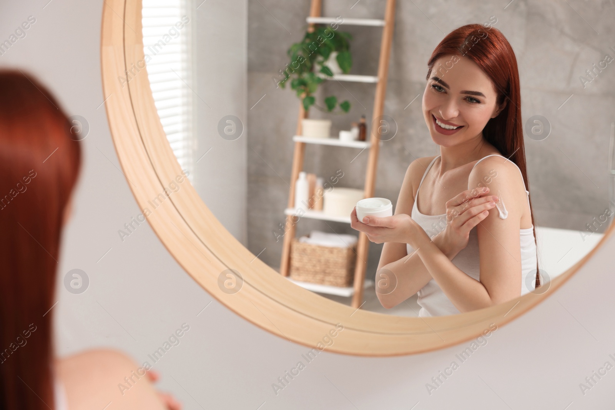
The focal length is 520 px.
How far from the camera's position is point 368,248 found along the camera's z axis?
89.4 inches

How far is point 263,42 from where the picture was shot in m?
2.33

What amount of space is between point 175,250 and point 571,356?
1.69 feet

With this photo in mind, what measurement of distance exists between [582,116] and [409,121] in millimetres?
639

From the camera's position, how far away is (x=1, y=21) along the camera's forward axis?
71cm

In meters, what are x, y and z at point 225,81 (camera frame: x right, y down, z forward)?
(-0.36, -0.54, 2.27)

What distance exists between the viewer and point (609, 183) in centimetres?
190

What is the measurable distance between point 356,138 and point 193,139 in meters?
0.69

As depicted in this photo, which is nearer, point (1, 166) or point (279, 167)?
point (1, 166)

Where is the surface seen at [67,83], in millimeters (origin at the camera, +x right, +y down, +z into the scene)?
(-330, -166, 709)

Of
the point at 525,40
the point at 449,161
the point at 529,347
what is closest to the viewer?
the point at 529,347

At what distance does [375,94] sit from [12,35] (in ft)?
5.40

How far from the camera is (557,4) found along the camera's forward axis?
189 cm

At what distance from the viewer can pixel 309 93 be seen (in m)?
2.14

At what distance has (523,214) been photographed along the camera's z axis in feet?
2.47

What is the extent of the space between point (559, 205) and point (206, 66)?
4.99ft

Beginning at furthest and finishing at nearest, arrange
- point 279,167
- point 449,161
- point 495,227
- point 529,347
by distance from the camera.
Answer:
point 279,167
point 449,161
point 495,227
point 529,347

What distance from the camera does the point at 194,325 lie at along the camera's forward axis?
2.37 ft

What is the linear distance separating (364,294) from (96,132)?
1713 mm

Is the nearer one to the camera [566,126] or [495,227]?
[495,227]

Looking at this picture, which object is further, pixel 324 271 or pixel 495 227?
pixel 324 271

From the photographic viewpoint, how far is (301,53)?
2139 mm

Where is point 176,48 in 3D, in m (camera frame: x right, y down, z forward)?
(-0.52, -0.62, 2.04)
